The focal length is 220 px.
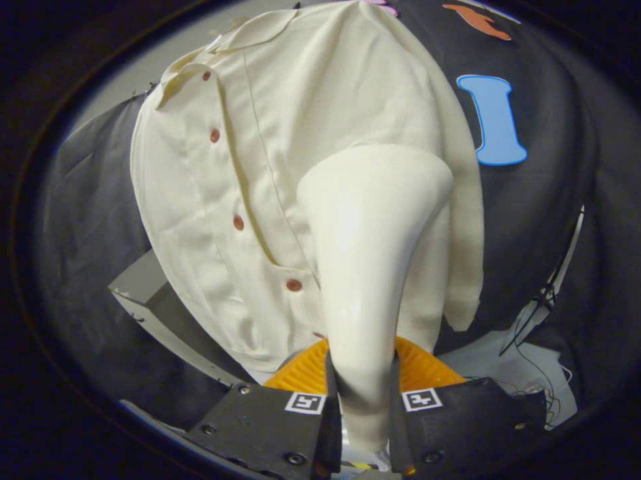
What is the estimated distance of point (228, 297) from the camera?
255mm

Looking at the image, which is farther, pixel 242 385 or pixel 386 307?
pixel 386 307

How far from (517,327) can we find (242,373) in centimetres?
129.9

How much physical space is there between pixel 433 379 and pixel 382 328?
3.9 centimetres

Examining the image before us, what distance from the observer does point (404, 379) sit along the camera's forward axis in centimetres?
7.4

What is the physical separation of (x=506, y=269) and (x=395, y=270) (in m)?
0.67

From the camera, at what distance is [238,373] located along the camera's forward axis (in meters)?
0.40

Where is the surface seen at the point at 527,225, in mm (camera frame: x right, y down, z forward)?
(563, -56, 401)

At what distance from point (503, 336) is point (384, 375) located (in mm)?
1255

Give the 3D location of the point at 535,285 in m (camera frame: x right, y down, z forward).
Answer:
(0.824, 0.200, 0.527)

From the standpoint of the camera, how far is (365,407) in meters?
0.08

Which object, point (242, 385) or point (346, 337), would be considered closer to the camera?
point (242, 385)

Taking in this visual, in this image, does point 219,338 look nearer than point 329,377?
No

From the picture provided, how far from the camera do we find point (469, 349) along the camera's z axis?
80.4 cm

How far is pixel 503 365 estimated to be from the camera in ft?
2.03

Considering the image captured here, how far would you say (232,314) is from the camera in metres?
0.26

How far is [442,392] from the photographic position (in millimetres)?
53
